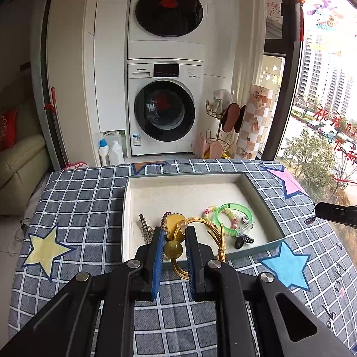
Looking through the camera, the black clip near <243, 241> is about 27 centimeters away.
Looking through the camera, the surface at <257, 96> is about 90 centimeters away.
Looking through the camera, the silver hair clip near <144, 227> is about 29 centimeters away.
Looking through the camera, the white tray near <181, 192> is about 39 centimeters away.
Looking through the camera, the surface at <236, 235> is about 28 centimeters away.
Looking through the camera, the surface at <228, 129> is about 124 centimeters away.
